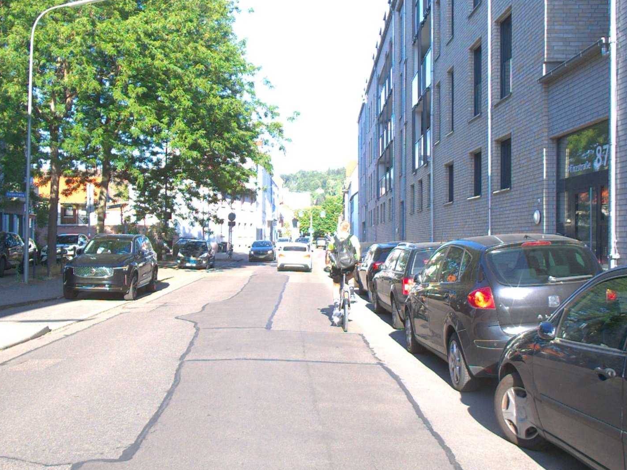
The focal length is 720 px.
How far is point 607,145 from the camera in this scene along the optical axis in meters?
12.5

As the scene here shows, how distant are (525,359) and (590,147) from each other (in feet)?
35.2

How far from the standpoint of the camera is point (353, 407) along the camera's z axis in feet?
21.7

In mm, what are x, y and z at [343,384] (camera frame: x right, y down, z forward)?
(316, 1521, 7638)

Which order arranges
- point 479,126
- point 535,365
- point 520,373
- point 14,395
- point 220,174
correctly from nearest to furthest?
point 535,365 < point 520,373 < point 14,395 < point 479,126 < point 220,174

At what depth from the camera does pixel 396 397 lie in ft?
23.7

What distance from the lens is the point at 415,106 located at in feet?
103

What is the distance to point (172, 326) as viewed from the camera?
13.0 metres

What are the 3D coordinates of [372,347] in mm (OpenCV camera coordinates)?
(869, 1584, 10572)

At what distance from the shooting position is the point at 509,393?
5.78 m

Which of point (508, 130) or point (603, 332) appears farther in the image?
point (508, 130)

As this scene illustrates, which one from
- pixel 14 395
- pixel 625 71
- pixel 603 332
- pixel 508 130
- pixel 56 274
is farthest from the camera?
pixel 56 274

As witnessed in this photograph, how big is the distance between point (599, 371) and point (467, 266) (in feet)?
12.0

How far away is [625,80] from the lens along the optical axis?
11.5 m

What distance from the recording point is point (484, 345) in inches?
290

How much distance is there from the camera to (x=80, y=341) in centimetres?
1108

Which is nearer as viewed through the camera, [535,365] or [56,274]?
[535,365]

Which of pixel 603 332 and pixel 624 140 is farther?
pixel 624 140

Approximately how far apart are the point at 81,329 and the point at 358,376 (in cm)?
673

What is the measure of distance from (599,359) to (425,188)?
969 inches

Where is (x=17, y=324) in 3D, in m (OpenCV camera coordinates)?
(-5.36, 1.55, 12.70)

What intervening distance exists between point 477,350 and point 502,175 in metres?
11.9

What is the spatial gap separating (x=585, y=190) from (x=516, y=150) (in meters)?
3.39
